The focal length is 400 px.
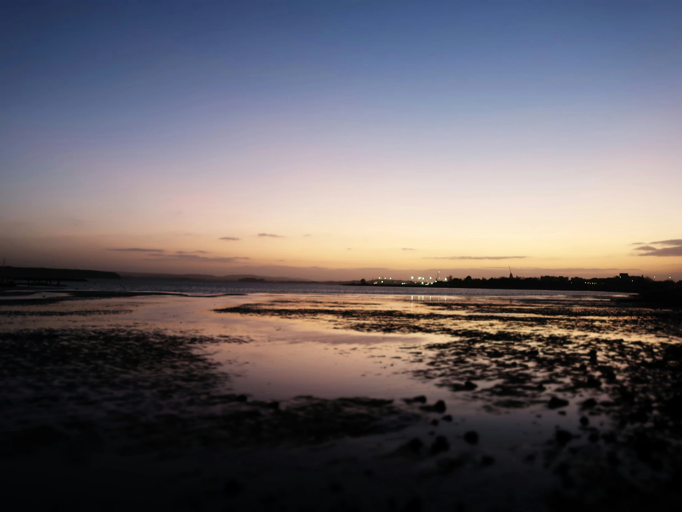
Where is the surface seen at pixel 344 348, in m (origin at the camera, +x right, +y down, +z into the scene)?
(0.19, 4.45, 19.50)

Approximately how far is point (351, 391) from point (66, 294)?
73232 mm

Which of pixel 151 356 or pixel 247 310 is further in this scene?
pixel 247 310

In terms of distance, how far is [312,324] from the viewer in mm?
29672

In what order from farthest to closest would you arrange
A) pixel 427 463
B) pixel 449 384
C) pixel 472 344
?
pixel 472 344
pixel 449 384
pixel 427 463

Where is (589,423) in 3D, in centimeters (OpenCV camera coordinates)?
(552, 372, 897)

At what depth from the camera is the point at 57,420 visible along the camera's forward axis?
8.75 meters

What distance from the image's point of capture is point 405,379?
1331 cm

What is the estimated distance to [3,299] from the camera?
50562mm

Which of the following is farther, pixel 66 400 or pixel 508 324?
pixel 508 324

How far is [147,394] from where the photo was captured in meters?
11.1

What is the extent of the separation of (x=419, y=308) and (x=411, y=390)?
40.7m

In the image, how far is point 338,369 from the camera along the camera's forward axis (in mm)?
14820

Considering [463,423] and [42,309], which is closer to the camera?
[463,423]

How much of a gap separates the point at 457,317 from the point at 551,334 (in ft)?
40.6

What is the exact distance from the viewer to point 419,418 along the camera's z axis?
367 inches

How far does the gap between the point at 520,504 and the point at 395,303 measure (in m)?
58.0

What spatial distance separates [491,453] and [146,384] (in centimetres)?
979

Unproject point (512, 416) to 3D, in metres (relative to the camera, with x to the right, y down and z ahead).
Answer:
(4.04, 3.78, 9.52)

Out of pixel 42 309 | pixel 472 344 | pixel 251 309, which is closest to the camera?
pixel 472 344

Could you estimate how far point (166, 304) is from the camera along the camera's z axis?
4888cm

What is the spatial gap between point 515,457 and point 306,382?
7033 millimetres

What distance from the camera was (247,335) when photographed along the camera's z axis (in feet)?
76.4
